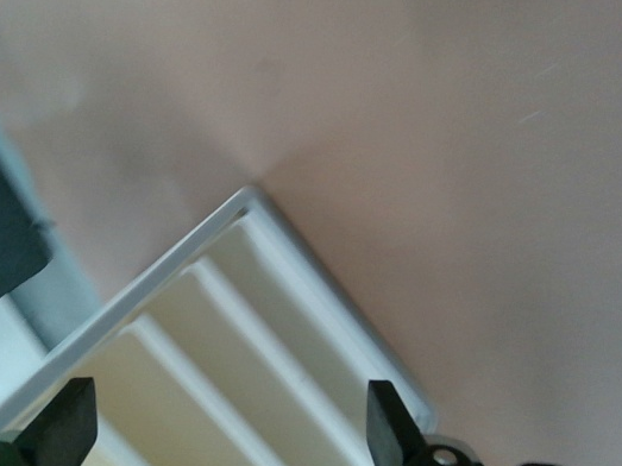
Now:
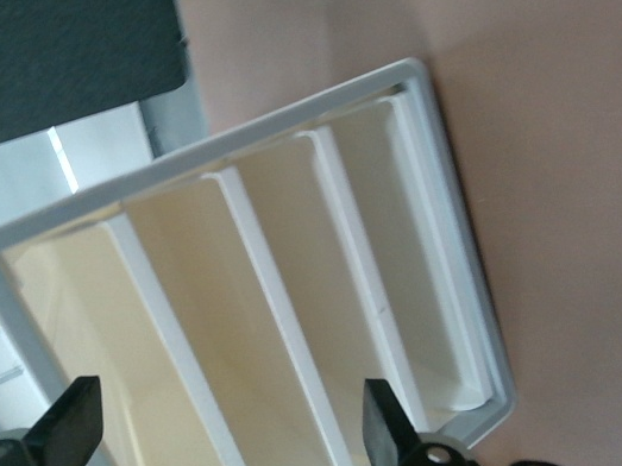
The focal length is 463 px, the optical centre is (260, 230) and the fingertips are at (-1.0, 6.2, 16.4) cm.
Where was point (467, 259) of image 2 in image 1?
[347, 309]
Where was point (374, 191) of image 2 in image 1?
[257, 290]
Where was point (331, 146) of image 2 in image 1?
[214, 269]
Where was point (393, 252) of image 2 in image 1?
[292, 329]
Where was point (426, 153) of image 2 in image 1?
[284, 248]
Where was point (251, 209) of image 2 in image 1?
[170, 341]
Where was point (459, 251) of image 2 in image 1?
[339, 307]
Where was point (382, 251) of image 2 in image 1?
[283, 332]
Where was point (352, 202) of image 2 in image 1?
[244, 305]
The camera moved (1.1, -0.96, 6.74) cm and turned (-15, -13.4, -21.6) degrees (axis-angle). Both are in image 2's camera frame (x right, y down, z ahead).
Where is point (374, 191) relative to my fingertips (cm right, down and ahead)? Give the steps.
Match in image 1: (257, 290)
Lens distortion: small
Corrected for the turn = (257, 290) rotated by (15, 13.4, 21.6) degrees = (366, 186)
Disparity in x = 366 - 374 = -8 px, too small to triangulate
Estimated depth ~ 32.5 cm
Right of the camera = (x - centre x) * depth / focal length = (374 - 260) * 32.5 / 463 = 8.0 cm
Down from the camera = (y - centre y) * depth / focal length = (191 - 230) * 32.5 / 463 = -2.7 cm
Offset = (right, down, depth) - fingertips = (8.0, -2.7, 32.5) - (-1.0, 6.2, 16.4) = (9.0, -8.9, 16.1) cm
Would closing now pinch that exact spot? no
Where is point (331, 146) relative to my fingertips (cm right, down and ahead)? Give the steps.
Match in image 1: (214, 269)
Lens distortion: small
Corrected for the turn = (214, 269) rotated by (15, 13.4, 21.6) degrees = (333, 150)
Disparity in y = 150 - 146 = 4 px, too small to triangulate
Estimated depth ~ 29.0 cm
Right of the camera = (x - centre x) * depth / focal length = (331 - 260) * 29.0 / 463 = 4.4 cm
Down from the camera = (y - centre y) * depth / focal length = (146 - 230) * 29.0 / 463 = -5.3 cm
Offset = (right, down, depth) - fingertips = (4.4, -5.3, 29.0) - (-1.0, 6.2, 16.4) = (5.4, -11.5, 12.6) cm
Would closing now pinch that exact spot? no
